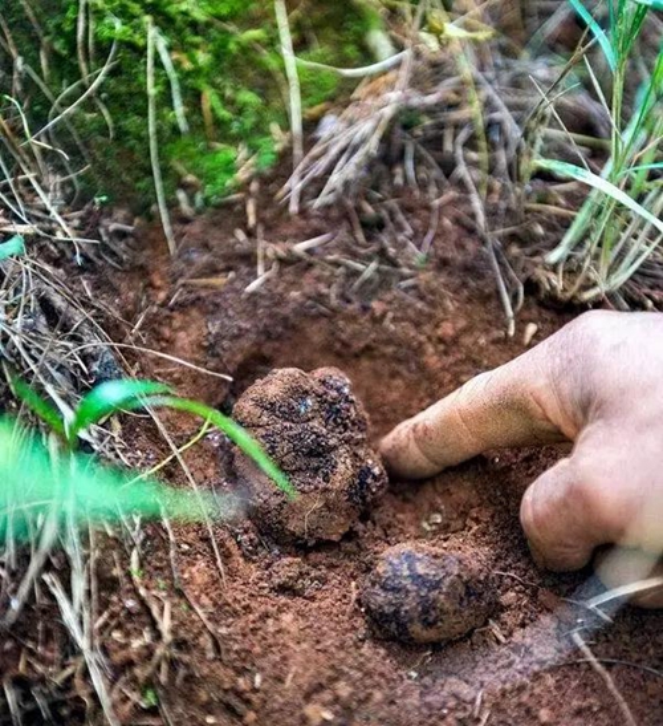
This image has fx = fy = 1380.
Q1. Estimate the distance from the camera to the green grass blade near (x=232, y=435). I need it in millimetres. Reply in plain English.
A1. It's 360 millimetres away.

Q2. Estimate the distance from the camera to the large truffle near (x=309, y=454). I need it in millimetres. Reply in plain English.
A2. It's 423 millimetres away.

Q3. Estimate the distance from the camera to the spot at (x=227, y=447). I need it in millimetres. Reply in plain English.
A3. It's 433 millimetres away.

